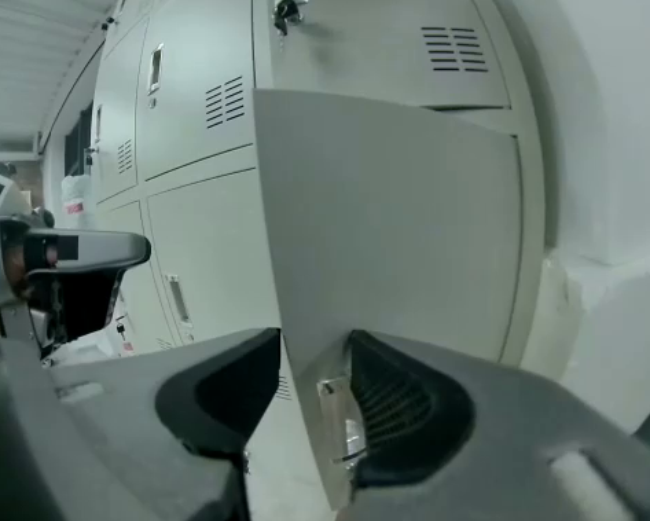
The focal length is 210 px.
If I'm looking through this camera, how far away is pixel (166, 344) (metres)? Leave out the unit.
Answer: 0.408
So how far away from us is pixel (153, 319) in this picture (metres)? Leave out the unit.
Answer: 0.396
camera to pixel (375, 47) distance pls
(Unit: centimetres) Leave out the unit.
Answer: 14.7
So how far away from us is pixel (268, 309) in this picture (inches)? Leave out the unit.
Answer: 11.4
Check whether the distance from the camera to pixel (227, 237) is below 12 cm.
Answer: no
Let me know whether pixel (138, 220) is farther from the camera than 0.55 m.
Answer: no
